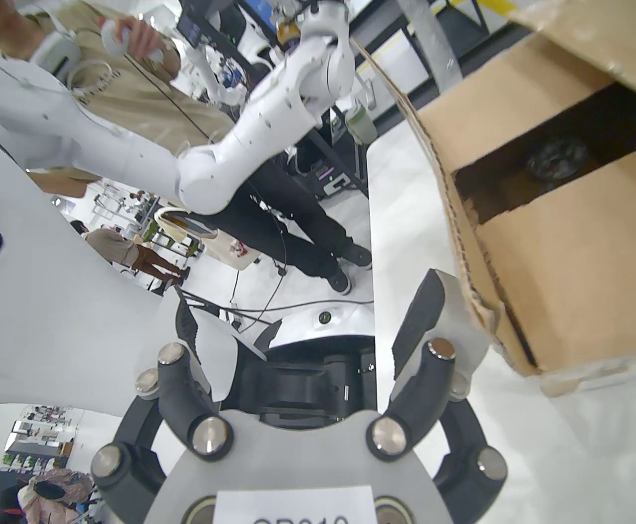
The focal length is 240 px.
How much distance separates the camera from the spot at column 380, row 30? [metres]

0.515 m

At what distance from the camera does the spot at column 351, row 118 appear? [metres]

0.913 m

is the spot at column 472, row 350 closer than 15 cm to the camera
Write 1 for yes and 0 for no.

1

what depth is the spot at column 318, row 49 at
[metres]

0.361 m

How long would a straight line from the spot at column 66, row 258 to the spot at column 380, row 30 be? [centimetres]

77.3 cm

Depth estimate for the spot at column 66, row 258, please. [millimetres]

298 mm

